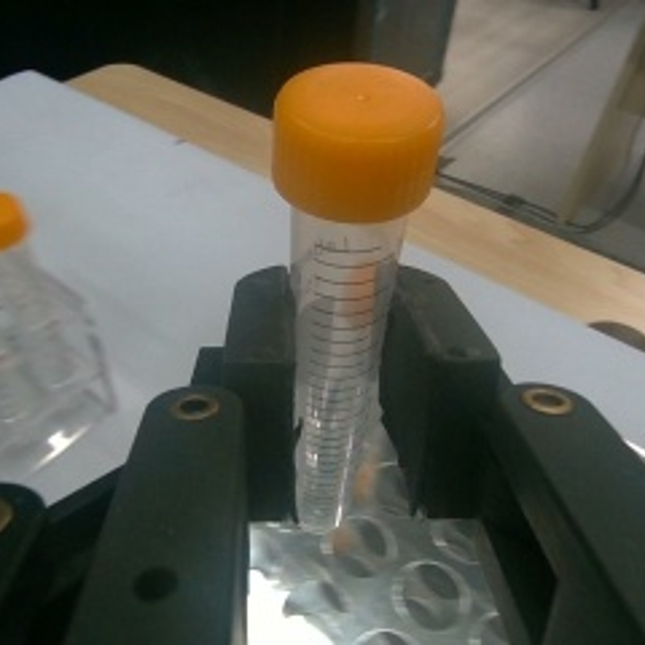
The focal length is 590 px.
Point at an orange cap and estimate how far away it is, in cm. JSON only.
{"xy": [356, 133], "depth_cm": 5.9}
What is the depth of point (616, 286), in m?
0.399
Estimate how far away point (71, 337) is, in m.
0.243
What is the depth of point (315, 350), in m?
0.088
